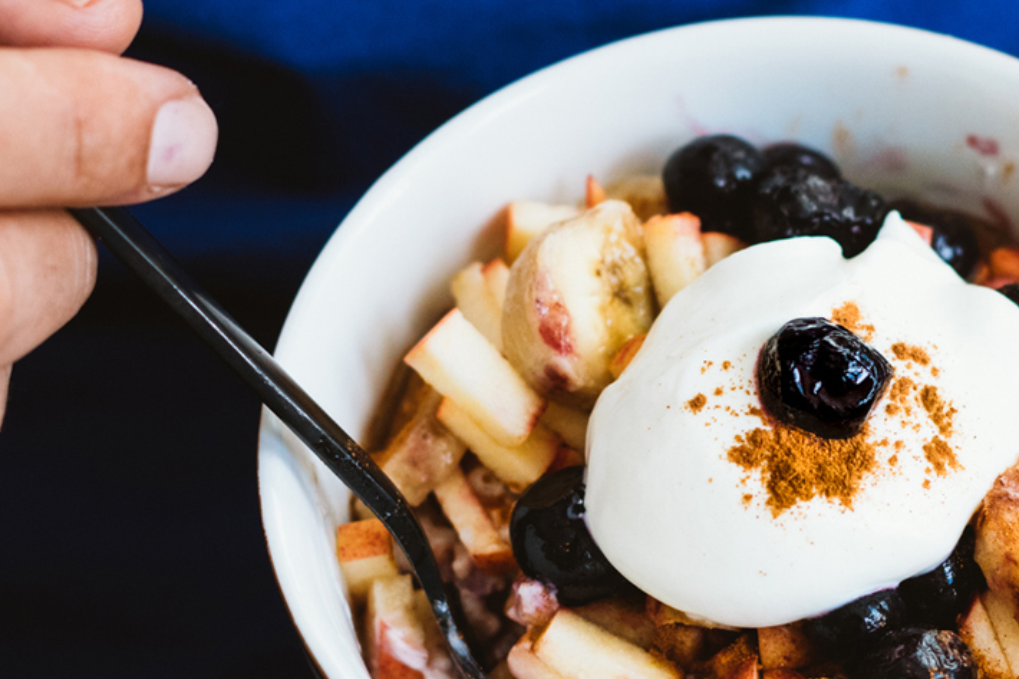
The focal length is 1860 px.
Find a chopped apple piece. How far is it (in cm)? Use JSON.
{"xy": [579, 299], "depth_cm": 25.4}
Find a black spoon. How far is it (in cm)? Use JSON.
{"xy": [129, 250], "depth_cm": 22.7}
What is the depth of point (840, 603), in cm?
24.1
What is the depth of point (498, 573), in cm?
25.6
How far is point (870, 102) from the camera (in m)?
0.278
